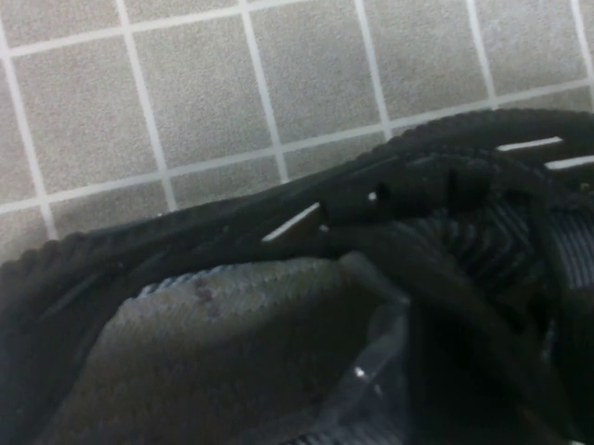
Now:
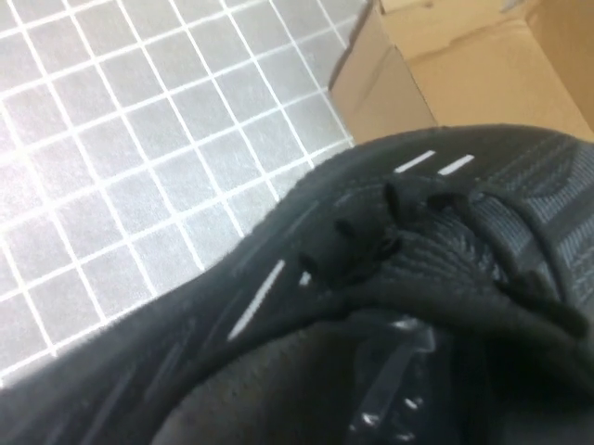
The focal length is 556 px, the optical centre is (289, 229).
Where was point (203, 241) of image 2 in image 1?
[292, 70]
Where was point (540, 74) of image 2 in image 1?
out of view
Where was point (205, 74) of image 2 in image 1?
out of view
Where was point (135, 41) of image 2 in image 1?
out of view
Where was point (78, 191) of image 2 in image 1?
out of view
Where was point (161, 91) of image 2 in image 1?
out of view
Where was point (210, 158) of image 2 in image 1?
out of view
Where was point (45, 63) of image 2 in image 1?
out of view
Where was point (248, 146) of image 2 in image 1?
out of view
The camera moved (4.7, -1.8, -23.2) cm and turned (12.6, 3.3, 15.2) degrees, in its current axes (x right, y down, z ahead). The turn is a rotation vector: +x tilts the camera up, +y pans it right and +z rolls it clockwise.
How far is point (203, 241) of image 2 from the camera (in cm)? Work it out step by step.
Match in image 1: (292, 70)
Lens distortion: small
Corrected for the turn = (292, 70) rotated by (-12.6, -3.3, -15.2) degrees = (236, 203)
Parallax in y = 203 - 241 = -38 px
Pixels from centre = 203 - 229 = -26 px
Depth = (focal length · move down - pixels from centre · move ahead) / parallax = (556 · (-1.8) - (-26) · (-23.2)) / (-38) = (-1000.8 - 603.2) / (-38) = -1604 / (-38) = 42.2 cm
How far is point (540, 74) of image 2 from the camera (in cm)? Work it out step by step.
Match in image 1: out of view, so can't triangulate
Depth ≈ 50.6 cm
